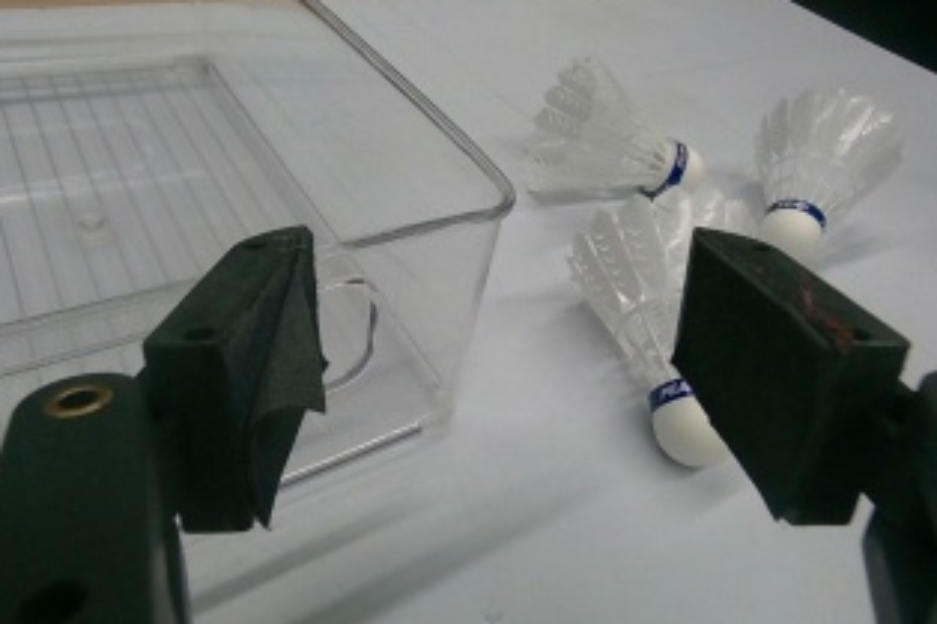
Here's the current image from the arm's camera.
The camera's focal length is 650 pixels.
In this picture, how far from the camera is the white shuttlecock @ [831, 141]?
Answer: Somewhere near 28.3 centimeters.
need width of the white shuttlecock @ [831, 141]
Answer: Somewhere near 7.4 centimeters.
